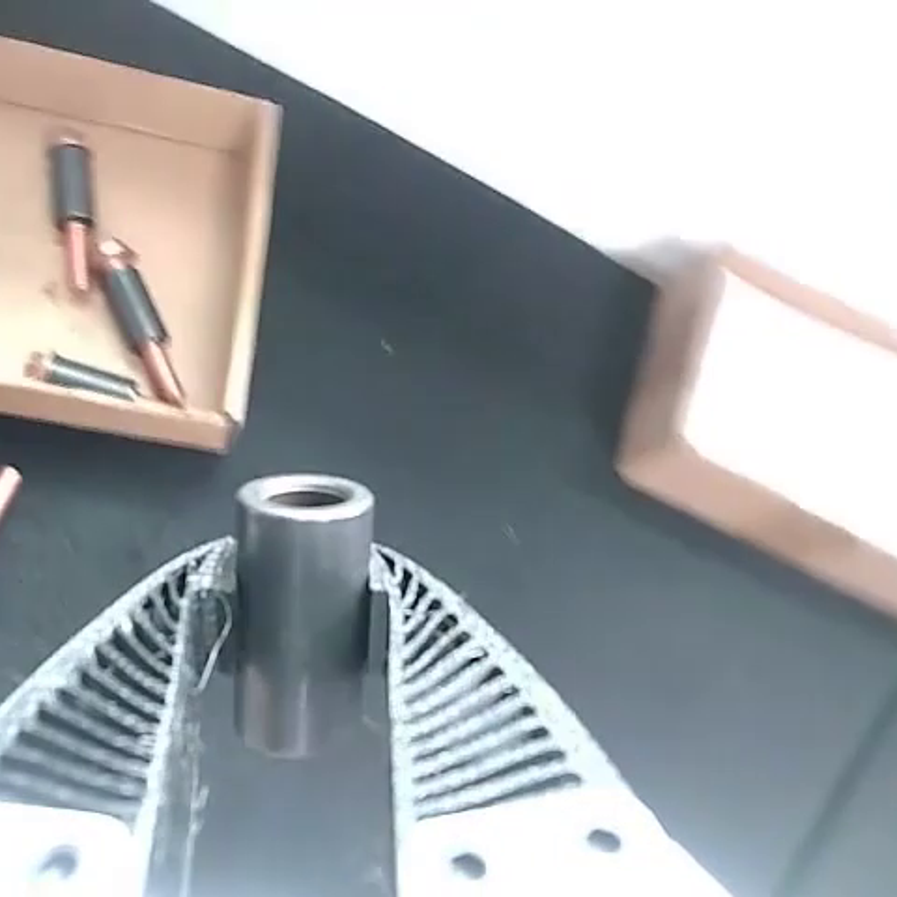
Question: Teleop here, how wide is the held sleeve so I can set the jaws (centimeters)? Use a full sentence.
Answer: Width-wise, the held sleeve comes in at 2.0 centimetres.

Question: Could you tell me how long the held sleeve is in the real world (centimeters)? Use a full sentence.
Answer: Judging from the image, the held sleeve is about 4.4 centimetres long.

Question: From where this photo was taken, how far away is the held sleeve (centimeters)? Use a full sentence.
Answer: The camera sees the held sleeve at a depth of 12.6 centimetres.

